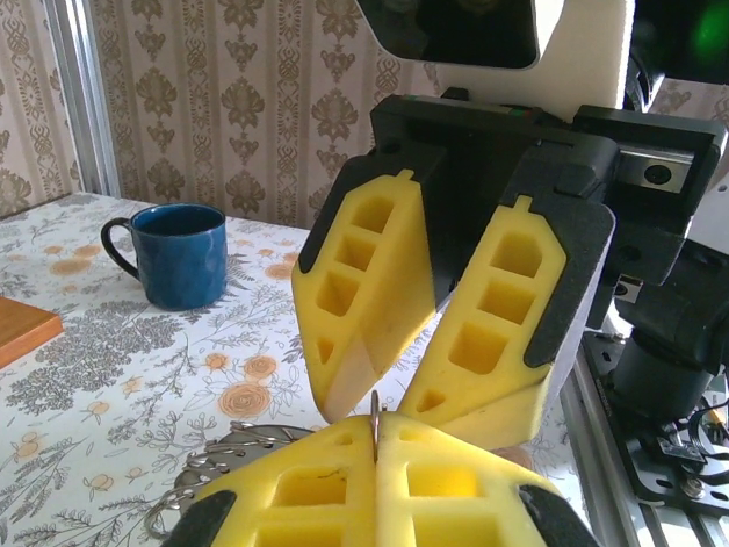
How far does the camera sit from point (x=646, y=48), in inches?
6.6 in

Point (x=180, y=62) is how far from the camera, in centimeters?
65.5 cm

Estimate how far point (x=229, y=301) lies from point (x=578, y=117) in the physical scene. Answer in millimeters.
419 mm

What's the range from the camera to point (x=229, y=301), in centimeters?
48.0 cm

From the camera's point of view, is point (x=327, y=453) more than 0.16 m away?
Nope

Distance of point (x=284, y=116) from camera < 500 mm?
Nope

